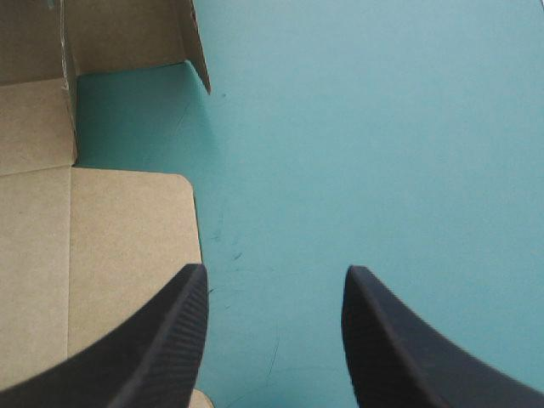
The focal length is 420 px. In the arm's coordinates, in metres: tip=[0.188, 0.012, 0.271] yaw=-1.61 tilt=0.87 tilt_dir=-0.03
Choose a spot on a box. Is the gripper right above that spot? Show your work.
Box: pixel (93, 240)
Spot straight below the gripper: (274, 365)
Error right in the image ≈ -0.137 m
Error up in the image ≈ 0.086 m
Image right, in the arm's axes = (cos(yaw), sin(yaw)) = (cos(-1.61), sin(-1.61)) = (-0.039, -0.999)
Image up, in the arm's axes = (-sin(yaw), cos(yaw)) = (0.999, -0.039)
Move = error right × image right + error up × image up = -0.137 × (-0.039, -0.999) + 0.086 × (0.999, -0.039) = (0.091, 0.134) m
Goal = tip + move = (0.188, 0.012) + (0.091, 0.134) = (0.279, 0.146) m
Distance to move = √(0.091² + 0.134²) = 0.162 m
Lined up (within 0.02 m)? 0.162 ≥ 0.02, so no
